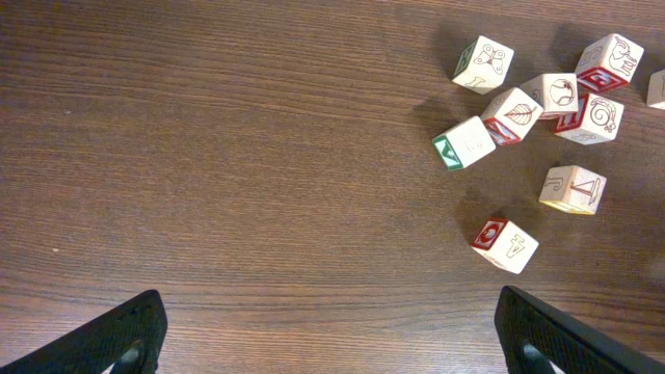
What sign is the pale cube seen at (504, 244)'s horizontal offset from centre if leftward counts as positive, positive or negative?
negative

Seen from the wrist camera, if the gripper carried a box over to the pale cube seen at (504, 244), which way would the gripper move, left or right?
right

